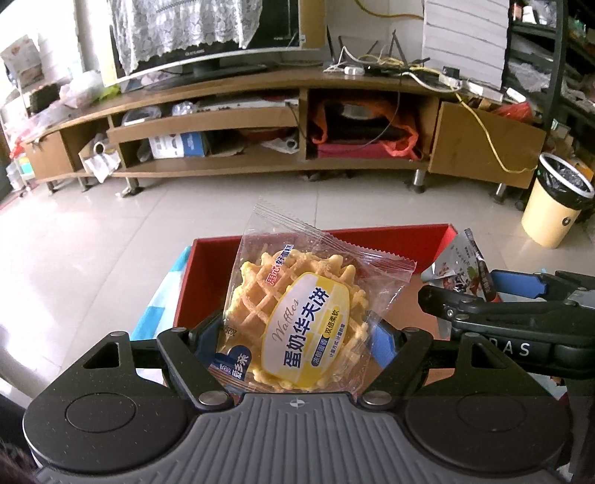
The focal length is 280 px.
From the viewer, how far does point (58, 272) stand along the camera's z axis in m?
0.70

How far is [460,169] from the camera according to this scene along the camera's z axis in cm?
74.9

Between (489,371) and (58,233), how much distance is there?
134.4 cm

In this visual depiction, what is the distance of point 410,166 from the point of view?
0.82 metres

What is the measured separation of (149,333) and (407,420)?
28.4cm

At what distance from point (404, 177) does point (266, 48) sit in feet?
2.23

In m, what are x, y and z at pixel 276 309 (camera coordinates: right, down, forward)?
(-0.010, 0.026, 0.123)

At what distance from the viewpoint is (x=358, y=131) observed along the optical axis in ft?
2.58

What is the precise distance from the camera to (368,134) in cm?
79.2

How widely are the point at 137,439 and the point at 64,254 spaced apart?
1.10 m

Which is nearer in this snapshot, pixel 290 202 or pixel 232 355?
pixel 232 355

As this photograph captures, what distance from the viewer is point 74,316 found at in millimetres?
578

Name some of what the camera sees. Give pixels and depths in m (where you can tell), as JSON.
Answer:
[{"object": "long wooden TV cabinet", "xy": [260, 111], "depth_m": 0.690}, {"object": "tiled floor", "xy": [112, 231], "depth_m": 0.835}, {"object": "red box", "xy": [372, 238], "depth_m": 0.283}, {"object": "cream waste bin", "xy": [554, 201]}, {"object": "clear-wrapped waffle packet", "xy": [298, 316]}]

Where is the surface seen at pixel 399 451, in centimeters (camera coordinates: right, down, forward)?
(2.0, 3.9, 4.1)

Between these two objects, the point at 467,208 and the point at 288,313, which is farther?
the point at 467,208

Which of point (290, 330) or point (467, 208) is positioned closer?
point (290, 330)

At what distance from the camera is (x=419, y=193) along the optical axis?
0.91 meters

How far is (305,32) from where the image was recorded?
0.69 m
